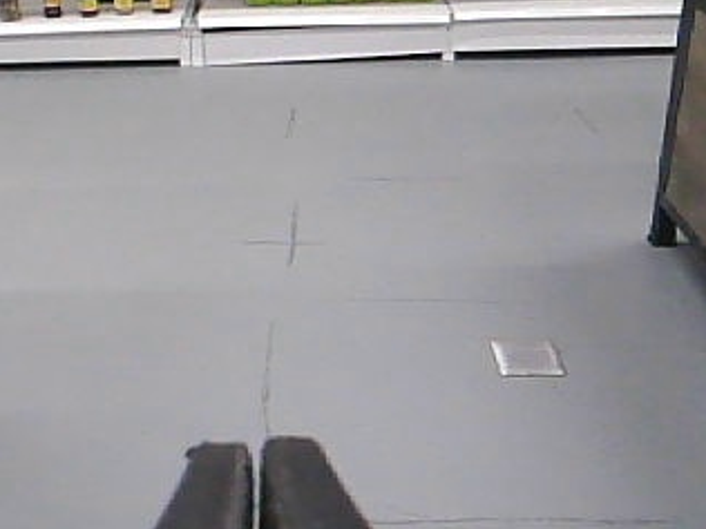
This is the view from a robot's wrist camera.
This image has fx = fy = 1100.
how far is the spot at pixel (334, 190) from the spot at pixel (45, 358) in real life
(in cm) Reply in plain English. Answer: In the real scene, the spot at pixel (45, 358) and the spot at pixel (334, 190) are separated by 100.7 cm, point to point.
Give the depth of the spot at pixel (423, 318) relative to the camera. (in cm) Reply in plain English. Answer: The range from the camera to the spot at pixel (423, 318) is 219.1 cm.
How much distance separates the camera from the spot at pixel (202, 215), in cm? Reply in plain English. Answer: The depth of the spot at pixel (202, 215) is 266.2 cm.
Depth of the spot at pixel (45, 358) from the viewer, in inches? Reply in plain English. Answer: The estimated depth of the spot at pixel (45, 358) from the camera is 80.0 in.
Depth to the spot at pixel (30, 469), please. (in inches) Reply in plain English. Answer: Along the camera's viewing axis, the spot at pixel (30, 469) is 67.7 in out.
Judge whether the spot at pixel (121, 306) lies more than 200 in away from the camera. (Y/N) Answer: N
